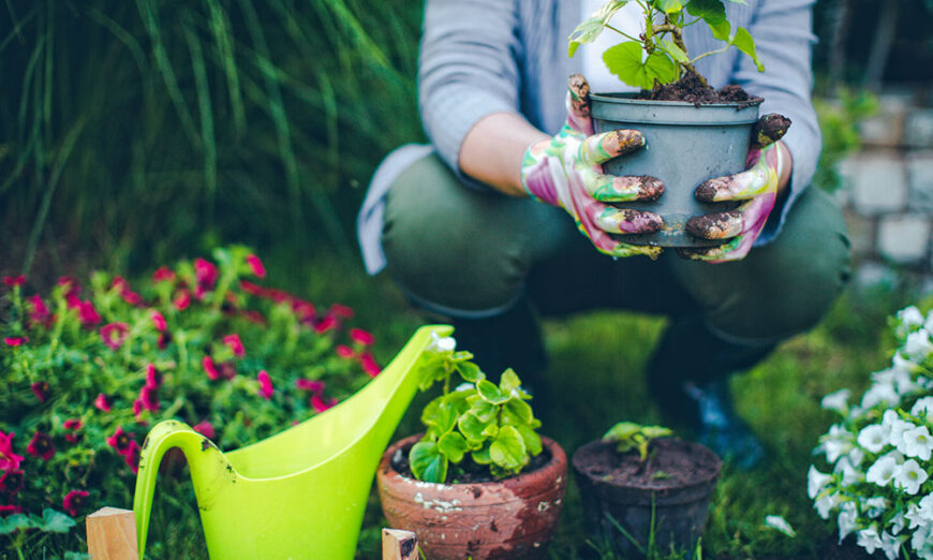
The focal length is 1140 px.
nearest to cam (the potted green plant at (473, 467)|the olive green pants): The potted green plant.
the gray plastic pot at (678, 156) depth (from camera): 891 millimeters.
dist the olive green pants at (575, 275) to the potted green plant at (473, 467): 300 millimeters.
